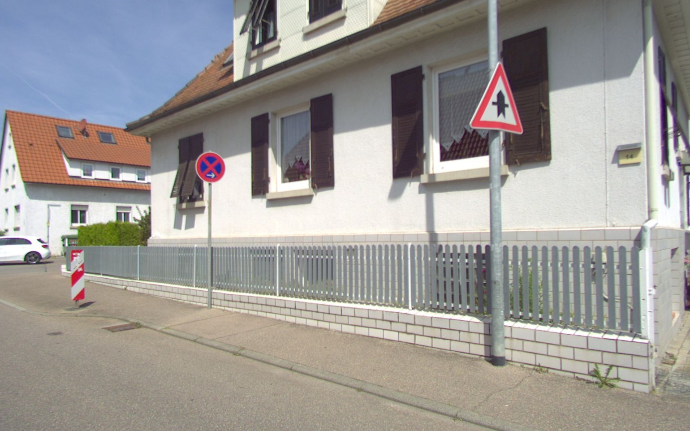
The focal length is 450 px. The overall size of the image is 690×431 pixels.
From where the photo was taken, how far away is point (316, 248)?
27.3ft

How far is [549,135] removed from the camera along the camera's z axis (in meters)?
5.87

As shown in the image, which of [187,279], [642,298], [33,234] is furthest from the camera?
[33,234]

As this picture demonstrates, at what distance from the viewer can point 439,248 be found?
6777 millimetres

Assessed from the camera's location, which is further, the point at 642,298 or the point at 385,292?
the point at 385,292

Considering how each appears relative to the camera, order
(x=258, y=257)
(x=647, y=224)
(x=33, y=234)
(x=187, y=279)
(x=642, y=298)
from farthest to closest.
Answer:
1. (x=33, y=234)
2. (x=187, y=279)
3. (x=258, y=257)
4. (x=647, y=224)
5. (x=642, y=298)

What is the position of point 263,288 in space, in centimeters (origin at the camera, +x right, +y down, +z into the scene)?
(-159, 139, 864)

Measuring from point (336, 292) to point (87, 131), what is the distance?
32663 millimetres

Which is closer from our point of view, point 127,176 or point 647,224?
point 647,224

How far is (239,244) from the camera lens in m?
9.71

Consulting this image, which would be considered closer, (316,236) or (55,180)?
(316,236)

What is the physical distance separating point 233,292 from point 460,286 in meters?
4.71

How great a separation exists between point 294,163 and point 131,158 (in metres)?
27.0

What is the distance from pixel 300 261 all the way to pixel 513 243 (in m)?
3.21

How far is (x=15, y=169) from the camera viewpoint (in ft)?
90.0

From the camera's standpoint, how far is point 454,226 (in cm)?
670

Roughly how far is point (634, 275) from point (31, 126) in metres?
35.3

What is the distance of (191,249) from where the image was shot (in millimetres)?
10922

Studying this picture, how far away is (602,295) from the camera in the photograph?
5475mm

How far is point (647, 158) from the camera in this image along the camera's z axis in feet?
17.6

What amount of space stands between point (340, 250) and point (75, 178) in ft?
90.4

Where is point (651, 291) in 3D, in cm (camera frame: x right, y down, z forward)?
(283, 69, 437)

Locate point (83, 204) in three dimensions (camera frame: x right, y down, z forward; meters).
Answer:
(-17.10, -0.68, 28.02)
